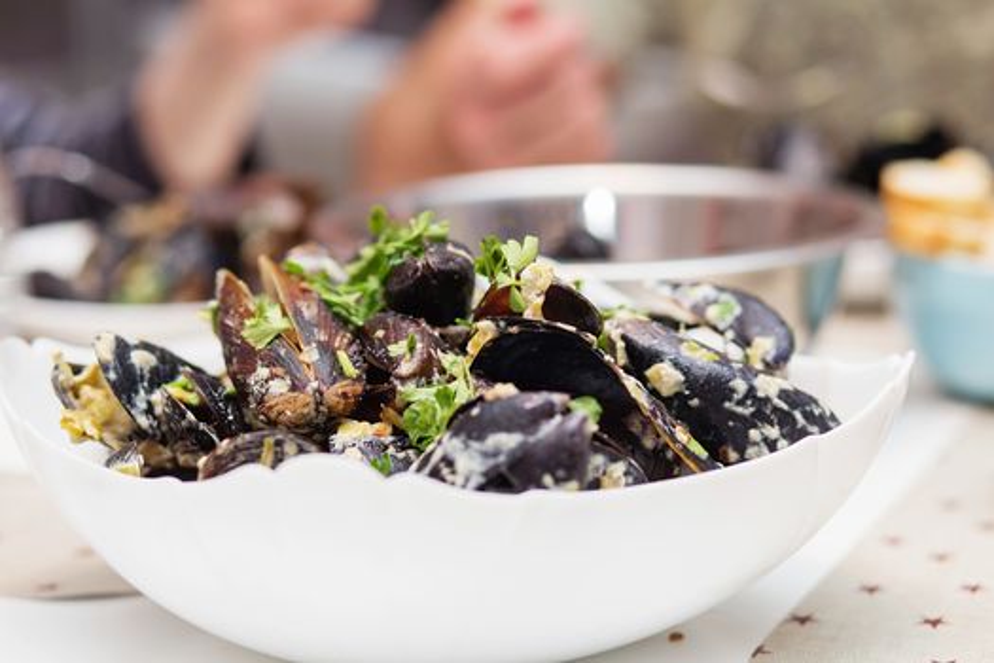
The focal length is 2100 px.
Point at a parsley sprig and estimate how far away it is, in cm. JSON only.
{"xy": [373, 264], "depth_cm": 56.4}
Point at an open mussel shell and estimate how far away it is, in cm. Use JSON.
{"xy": [595, 379], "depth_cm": 49.9}
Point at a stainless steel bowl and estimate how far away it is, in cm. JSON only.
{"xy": [659, 226], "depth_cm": 82.9}
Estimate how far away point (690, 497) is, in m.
0.475
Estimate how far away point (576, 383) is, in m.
0.499
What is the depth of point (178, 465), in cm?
53.0
